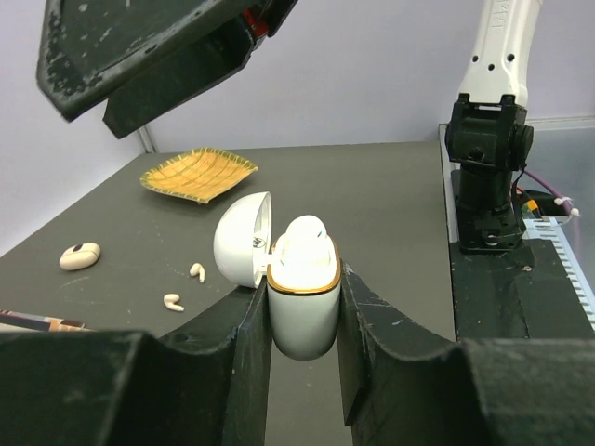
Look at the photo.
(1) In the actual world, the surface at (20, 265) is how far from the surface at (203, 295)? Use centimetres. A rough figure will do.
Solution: 35 centimetres.
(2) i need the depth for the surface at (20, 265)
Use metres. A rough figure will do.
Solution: 0.57 metres.
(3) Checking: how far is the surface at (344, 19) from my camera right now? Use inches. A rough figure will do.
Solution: 26 inches.
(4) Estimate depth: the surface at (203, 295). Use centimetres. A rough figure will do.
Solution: 45 centimetres.
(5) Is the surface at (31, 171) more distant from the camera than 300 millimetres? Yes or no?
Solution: Yes.
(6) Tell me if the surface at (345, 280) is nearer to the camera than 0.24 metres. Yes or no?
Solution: Yes.
